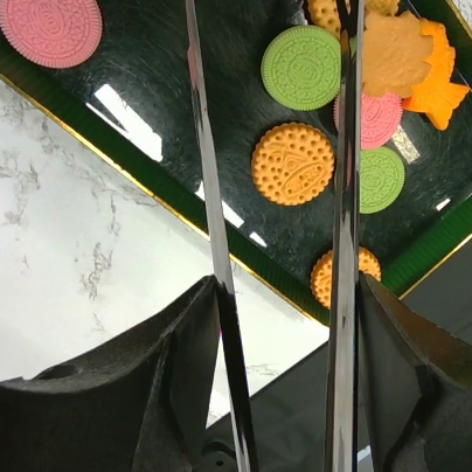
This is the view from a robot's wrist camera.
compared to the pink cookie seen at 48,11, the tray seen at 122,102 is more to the right in this shot.
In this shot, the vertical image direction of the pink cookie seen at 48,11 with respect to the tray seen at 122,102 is up.
